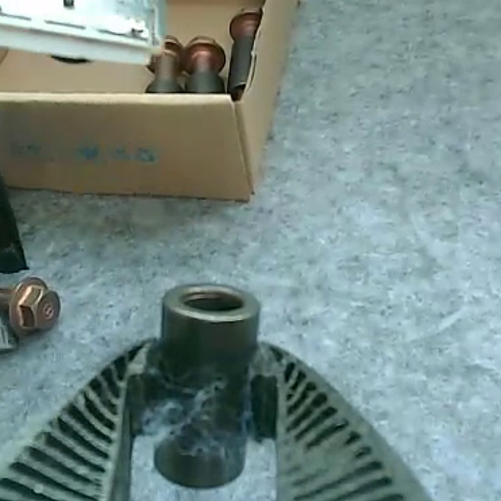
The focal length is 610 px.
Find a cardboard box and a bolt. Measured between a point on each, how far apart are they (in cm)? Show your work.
Cardboard box: pixel (78, 128), depth ≈ 22.5 cm
Bolt: pixel (30, 304), depth ≈ 21.0 cm
Difference across the image ≈ 6.5 cm
Depth difference = 22.5 - 21.0 = 1.5 cm
Distance = √(difference across the image² + depth difference²) = √(6.5² + 1.5²) = 6.7 cm
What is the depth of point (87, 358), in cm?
21.2
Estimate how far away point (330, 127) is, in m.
0.262
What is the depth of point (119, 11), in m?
0.160
